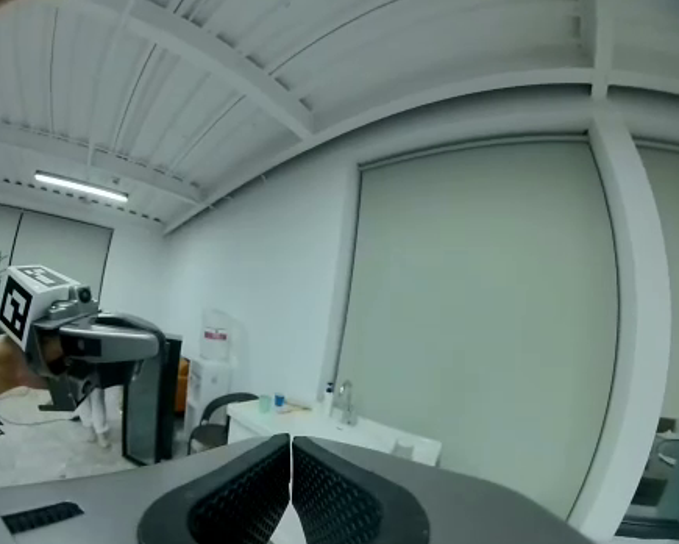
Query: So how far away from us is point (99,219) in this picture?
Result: 3.073 m.
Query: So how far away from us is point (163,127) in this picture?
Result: 1.699 m.
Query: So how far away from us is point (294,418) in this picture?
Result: 1.088 m.
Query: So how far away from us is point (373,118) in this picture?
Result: 1.512 m.
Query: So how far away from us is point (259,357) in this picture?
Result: 1.711 m.
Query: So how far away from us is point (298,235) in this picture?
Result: 1.816 m.
